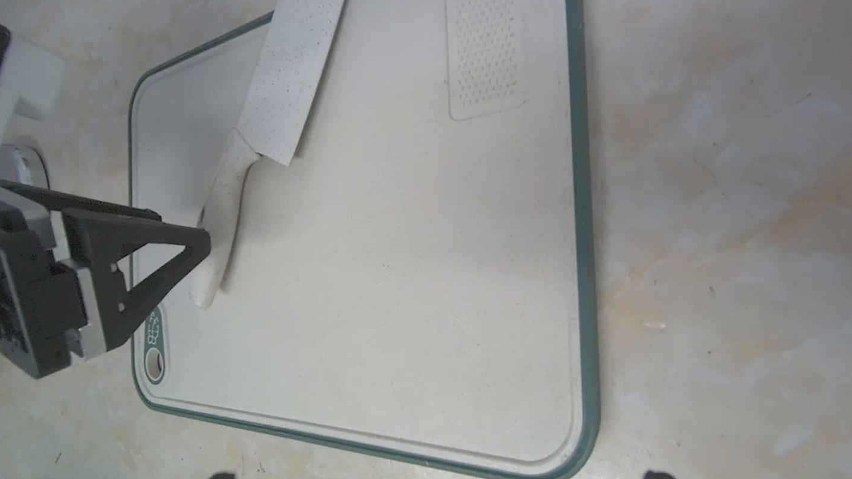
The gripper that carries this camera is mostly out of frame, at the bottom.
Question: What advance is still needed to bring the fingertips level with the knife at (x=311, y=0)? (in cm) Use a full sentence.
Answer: The approach depth from the fingertips to the knife at (x=311, y=0) is about 25.4 cm.

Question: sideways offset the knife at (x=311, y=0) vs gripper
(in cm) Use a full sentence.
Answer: I need to move sideways to line up with the knife at (x=311, y=0), and the move is 9.6 cm left.

